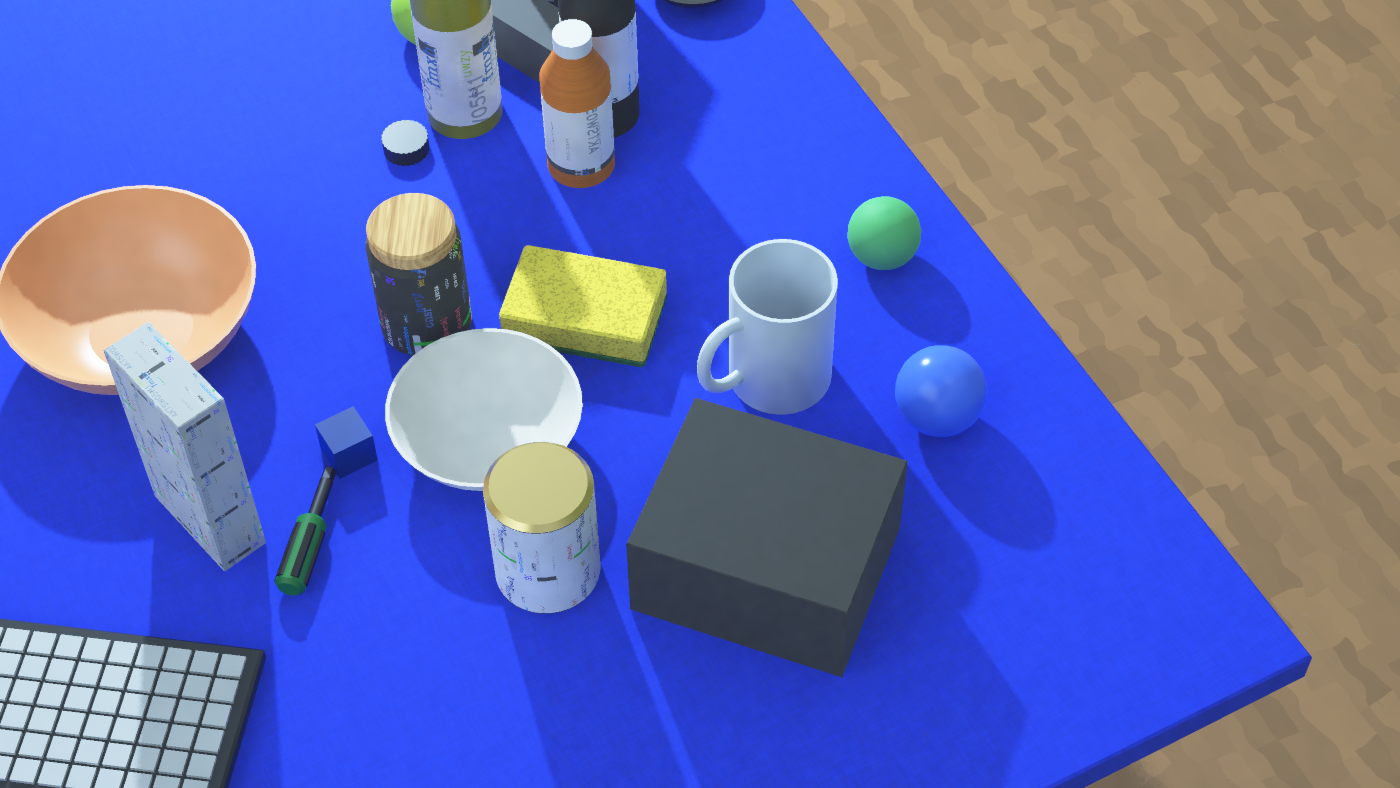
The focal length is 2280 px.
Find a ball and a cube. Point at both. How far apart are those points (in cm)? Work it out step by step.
Ball: at (884, 233), depth ≈ 172.5 cm
Cube: at (346, 442), depth ≈ 163.5 cm
Gap across the image ≈ 42.4 cm
Depth gap = 172.5 - 163.5 = 9.0 cm
Straight-line distance = √(gap across the image² + depth gap²) = √(42.4² + 9.0²) = 43.3 cm
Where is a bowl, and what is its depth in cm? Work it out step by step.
Location: (480, 403)
Opposite edges: (396, 448), (565, 360)
Size in the image = √((565 - 396)² + (448 - 360)²) = 191 px
Actual size ≈ 14.0 cm
Depth = focal length × actual size / size in the image = 2280 × 14.0 / 191 = 167.1 cm
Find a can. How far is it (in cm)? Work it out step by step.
Location: (543, 526)
Opposite edges: (490, 535), (596, 520)
Size in the image = √((596 - 490)² + (535 - 520)²) = 107 px
Actual size ≈ 7.1 cm
Depth = focal length × actual size / size in the image = 2280 × 7.1 / 107 = 151.3 cm
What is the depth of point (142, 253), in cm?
176.3
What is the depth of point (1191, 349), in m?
2.82
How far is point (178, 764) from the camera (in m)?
1.50
